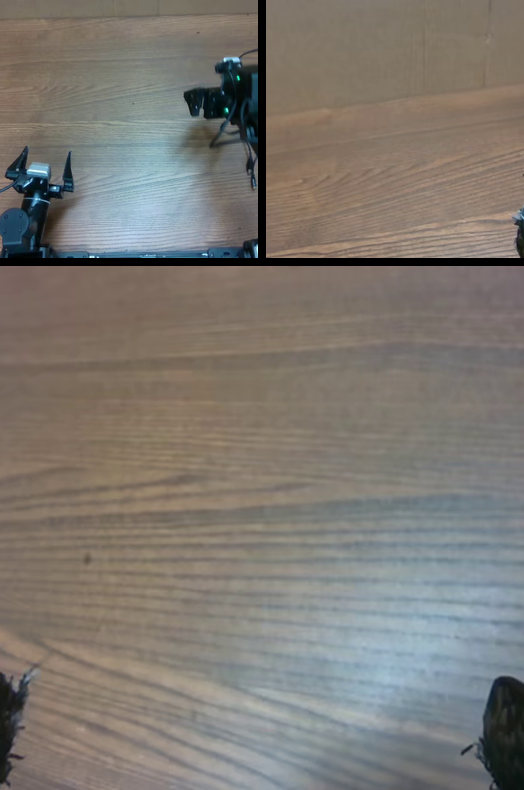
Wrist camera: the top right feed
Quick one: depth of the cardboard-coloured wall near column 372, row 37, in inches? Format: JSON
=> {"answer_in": 22.3}
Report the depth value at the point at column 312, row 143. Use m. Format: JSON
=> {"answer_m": 0.482}
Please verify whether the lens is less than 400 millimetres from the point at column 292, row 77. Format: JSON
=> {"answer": false}
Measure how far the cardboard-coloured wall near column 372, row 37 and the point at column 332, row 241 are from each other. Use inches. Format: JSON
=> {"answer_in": 16.5}
